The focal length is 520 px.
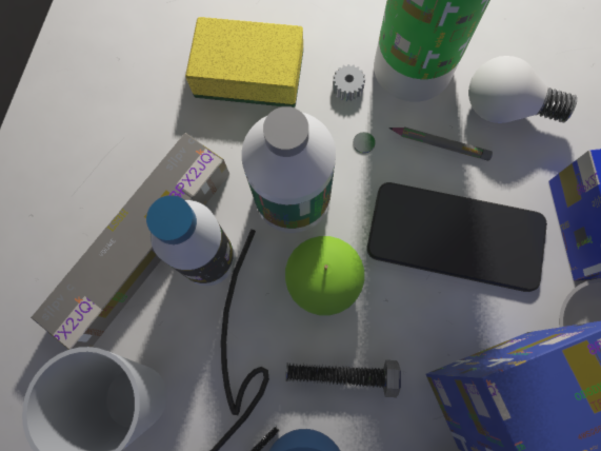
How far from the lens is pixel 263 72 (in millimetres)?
465

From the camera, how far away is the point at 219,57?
46.9 cm

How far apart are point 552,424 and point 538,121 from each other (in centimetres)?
30.1

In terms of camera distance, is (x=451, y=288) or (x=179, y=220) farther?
(x=451, y=288)

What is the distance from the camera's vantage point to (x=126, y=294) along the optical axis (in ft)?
1.436

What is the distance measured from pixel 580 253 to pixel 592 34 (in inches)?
8.96

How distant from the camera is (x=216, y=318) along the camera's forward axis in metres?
0.446

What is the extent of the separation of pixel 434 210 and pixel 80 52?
37.7 centimetres

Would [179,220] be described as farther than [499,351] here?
No

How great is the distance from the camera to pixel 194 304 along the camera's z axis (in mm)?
450

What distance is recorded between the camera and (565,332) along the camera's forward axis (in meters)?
0.342

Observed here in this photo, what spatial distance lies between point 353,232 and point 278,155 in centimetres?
14.3

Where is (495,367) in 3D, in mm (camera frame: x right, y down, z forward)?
(116, 84, 312)

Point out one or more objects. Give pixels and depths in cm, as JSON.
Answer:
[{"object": "phone", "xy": [458, 236], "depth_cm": 45.3}, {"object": "bolt", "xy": [351, 375], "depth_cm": 41.3}, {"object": "box", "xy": [593, 212], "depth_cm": 40.9}]

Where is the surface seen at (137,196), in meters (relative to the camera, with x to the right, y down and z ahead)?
(-0.138, -0.024, 0.437)

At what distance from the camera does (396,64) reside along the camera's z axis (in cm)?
45.2

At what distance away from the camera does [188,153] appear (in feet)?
1.464
